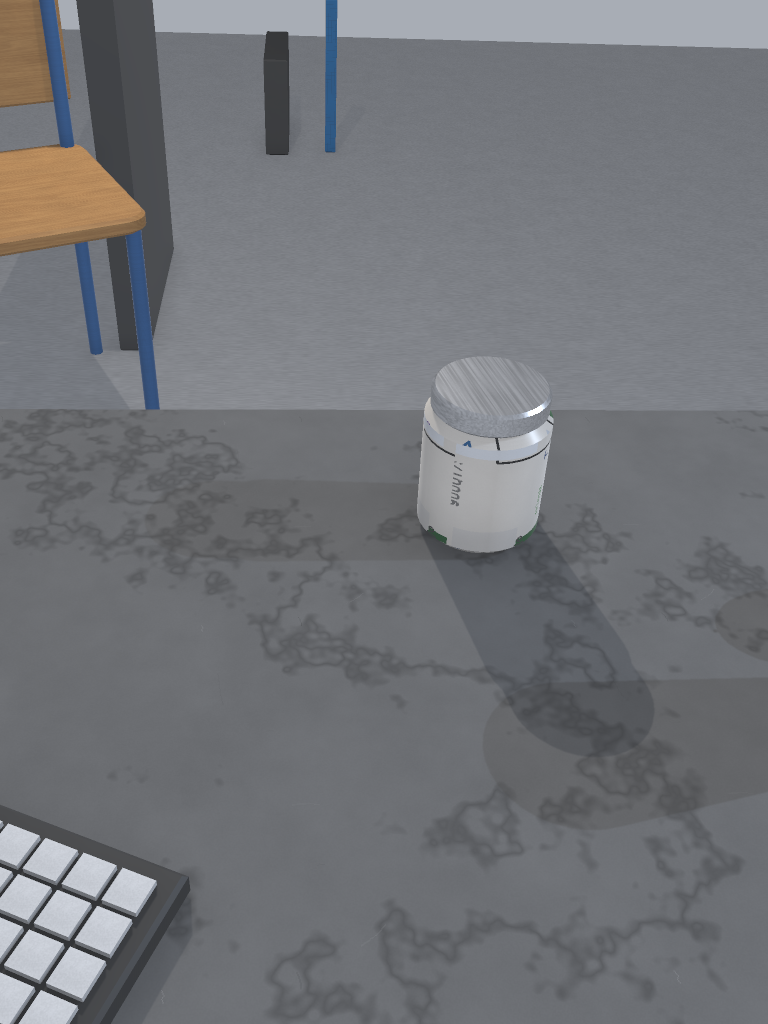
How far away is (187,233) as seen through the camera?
2.889m

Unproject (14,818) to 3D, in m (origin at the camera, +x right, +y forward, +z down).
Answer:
(-0.162, 0.461, 0.134)

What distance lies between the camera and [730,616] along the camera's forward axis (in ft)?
1.983

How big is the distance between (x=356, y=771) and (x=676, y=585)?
9.25 inches

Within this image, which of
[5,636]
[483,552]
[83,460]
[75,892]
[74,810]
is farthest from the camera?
[83,460]

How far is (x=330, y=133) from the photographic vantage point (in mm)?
3408

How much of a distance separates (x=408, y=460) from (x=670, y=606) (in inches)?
8.02

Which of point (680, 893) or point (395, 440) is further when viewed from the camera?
point (395, 440)

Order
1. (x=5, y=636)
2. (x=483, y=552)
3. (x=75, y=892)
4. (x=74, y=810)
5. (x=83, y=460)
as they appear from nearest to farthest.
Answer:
1. (x=75, y=892)
2. (x=74, y=810)
3. (x=5, y=636)
4. (x=483, y=552)
5. (x=83, y=460)

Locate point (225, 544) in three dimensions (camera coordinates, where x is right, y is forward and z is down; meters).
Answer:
(-0.096, 0.637, 0.020)

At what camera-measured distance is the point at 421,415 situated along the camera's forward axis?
76.1 centimetres

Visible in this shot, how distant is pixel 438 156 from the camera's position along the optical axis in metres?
3.461

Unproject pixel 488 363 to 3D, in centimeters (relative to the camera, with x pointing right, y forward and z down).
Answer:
(6.2, 62.4, -8.8)

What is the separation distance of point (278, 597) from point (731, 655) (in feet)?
0.834

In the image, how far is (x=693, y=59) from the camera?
4.569 metres

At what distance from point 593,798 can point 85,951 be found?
0.774ft

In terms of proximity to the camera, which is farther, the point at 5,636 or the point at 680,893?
the point at 5,636

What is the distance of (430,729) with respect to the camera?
529 millimetres

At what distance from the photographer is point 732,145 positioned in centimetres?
367.2

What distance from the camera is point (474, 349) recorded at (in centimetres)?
243.6

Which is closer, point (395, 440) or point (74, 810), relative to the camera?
point (74, 810)

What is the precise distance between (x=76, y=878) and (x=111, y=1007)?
5.6 centimetres

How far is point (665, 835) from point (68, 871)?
0.265m
